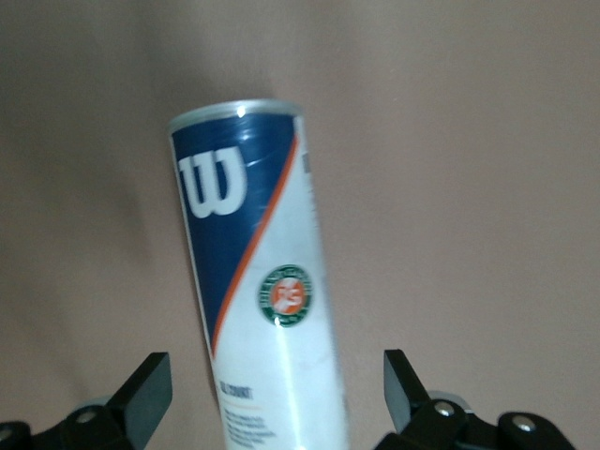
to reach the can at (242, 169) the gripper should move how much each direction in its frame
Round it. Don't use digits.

One inch left / three inches up / zero inches forward.

